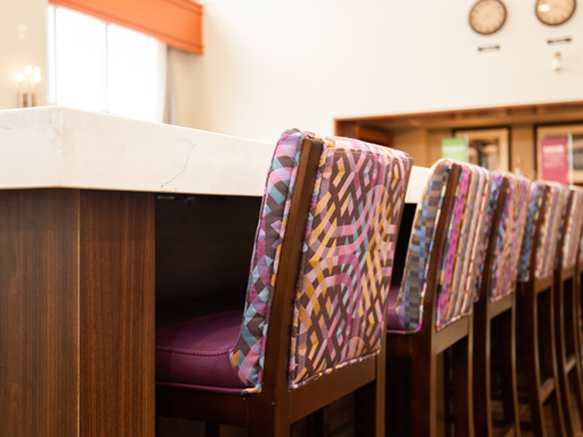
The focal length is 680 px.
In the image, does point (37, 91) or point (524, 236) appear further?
point (37, 91)

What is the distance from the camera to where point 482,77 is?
6.87m

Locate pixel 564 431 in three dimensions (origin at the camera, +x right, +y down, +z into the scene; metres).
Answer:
(1.03, 0.80, 2.55)

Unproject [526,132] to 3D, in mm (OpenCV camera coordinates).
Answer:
(2926, -1065, 8423)

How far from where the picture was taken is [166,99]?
7.89m

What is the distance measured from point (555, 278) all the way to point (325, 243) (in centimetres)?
211

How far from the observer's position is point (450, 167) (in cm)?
148

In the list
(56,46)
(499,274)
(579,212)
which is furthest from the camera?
(56,46)

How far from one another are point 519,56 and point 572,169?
2.13 metres

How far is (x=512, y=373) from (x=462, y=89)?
17.4 ft

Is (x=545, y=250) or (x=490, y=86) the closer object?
(x=545, y=250)

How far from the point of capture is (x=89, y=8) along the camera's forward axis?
675cm

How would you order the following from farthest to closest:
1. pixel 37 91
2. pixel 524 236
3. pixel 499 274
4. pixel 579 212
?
pixel 37 91
pixel 579 212
pixel 524 236
pixel 499 274

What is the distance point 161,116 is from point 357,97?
2.26m

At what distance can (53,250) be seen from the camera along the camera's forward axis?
2.46ft

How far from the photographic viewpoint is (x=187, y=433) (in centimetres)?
153

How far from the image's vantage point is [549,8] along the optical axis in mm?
6582

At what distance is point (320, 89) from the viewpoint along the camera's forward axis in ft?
25.2

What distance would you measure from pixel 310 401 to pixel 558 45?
6.41 m

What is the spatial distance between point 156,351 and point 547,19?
21.5ft

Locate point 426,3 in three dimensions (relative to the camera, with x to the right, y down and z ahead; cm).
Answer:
(142, -226, 712)

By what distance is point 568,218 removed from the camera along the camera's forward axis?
2.89 meters

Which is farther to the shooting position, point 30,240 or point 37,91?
point 37,91
